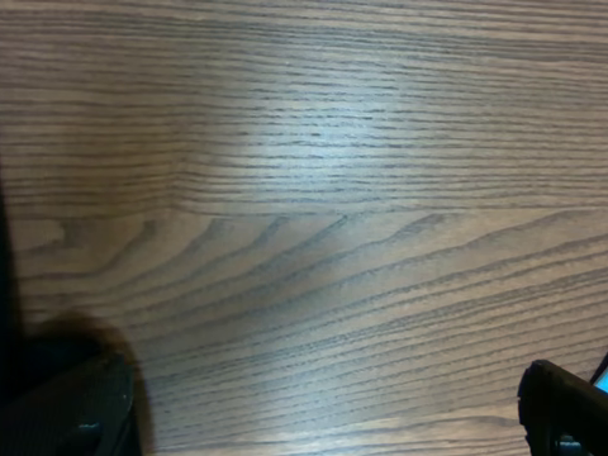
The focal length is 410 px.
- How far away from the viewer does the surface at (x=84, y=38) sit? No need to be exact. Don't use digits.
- eighteen centimetres
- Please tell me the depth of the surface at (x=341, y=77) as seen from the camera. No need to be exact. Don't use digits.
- twenty centimetres
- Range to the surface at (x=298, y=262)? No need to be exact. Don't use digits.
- twenty-one centimetres
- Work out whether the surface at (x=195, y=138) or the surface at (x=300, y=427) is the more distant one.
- the surface at (x=300, y=427)
